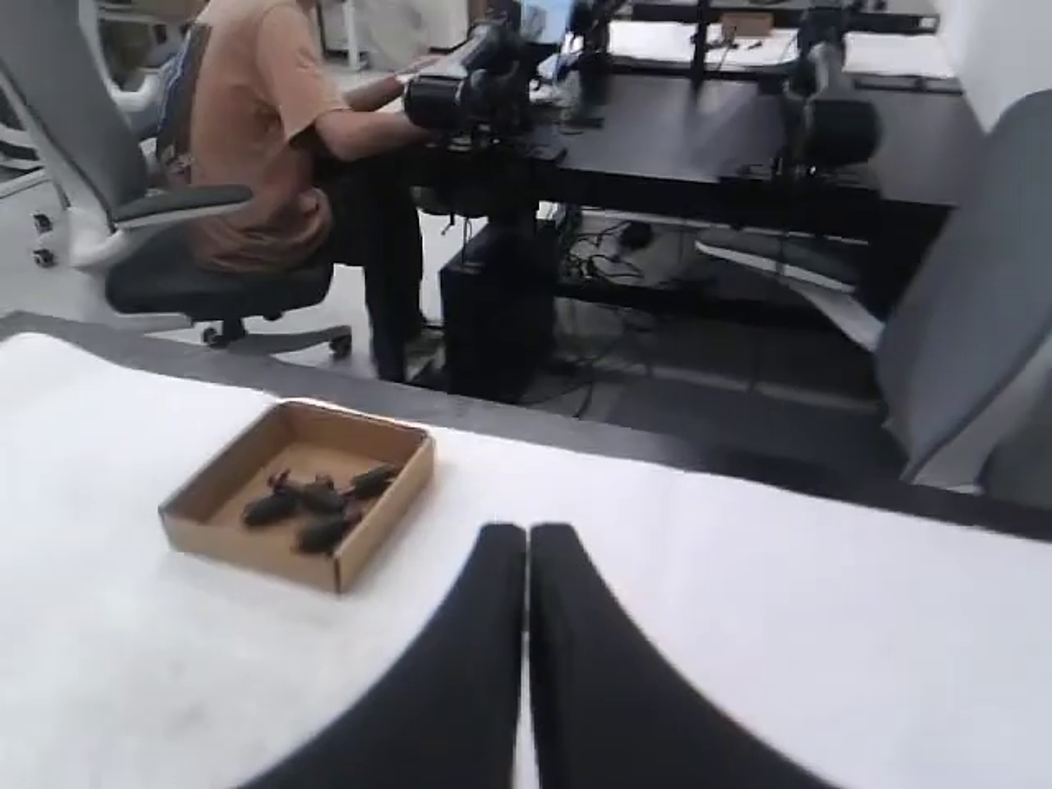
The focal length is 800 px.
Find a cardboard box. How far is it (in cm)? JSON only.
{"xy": [308, 439], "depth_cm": 70.4}
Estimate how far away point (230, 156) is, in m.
1.598
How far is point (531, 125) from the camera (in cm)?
156.6
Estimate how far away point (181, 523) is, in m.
0.581
